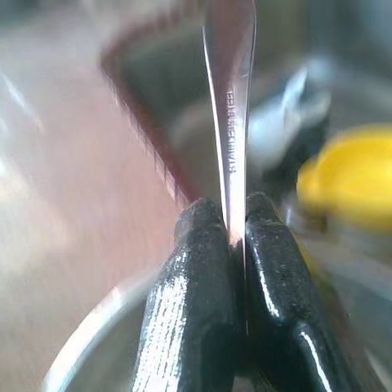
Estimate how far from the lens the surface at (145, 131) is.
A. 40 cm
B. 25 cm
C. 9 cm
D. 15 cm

B. 25 cm

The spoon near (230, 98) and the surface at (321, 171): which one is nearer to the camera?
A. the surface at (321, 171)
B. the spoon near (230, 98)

B. the spoon near (230, 98)

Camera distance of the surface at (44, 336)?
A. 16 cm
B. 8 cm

A. 16 cm

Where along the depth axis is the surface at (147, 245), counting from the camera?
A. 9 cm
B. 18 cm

B. 18 cm

